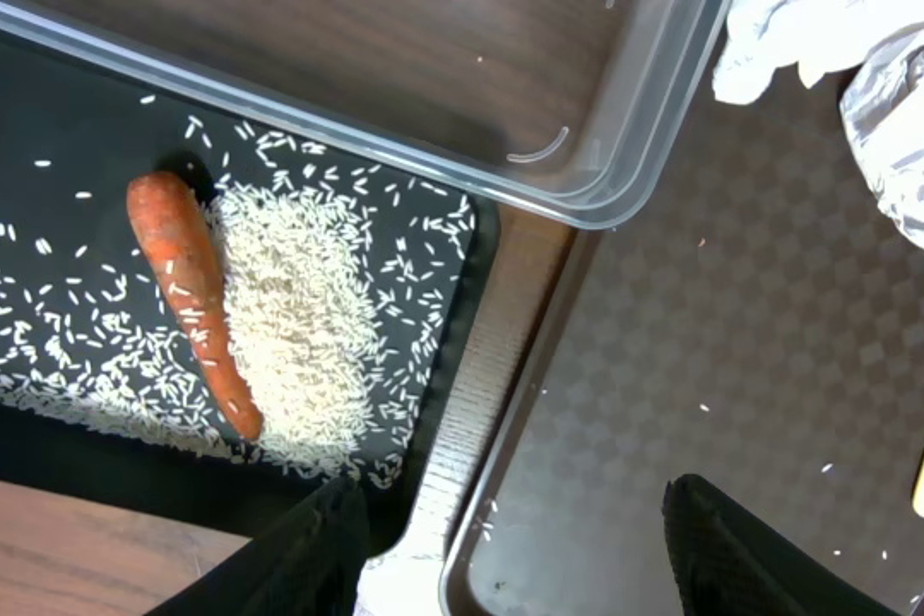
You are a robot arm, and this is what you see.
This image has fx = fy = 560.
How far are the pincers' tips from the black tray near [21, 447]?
approximately 28.2 centimeters
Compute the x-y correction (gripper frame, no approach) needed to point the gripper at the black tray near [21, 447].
22.8 centimeters left; 9.9 centimeters down
